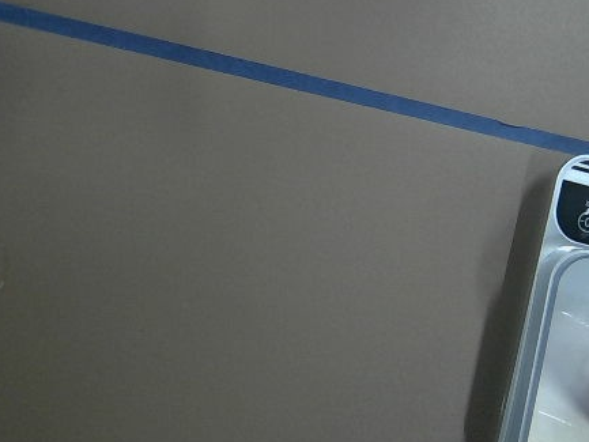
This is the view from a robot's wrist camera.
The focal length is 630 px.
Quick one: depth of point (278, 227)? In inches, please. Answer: Maybe 14.3in.
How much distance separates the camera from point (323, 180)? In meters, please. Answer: Somewhere near 0.364m.
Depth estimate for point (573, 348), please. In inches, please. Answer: It's roughly 13.7in from the lens.
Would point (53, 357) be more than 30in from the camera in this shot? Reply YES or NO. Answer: NO
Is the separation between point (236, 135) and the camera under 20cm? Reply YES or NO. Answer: NO
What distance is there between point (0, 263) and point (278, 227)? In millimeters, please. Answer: They're about 151mm apart.
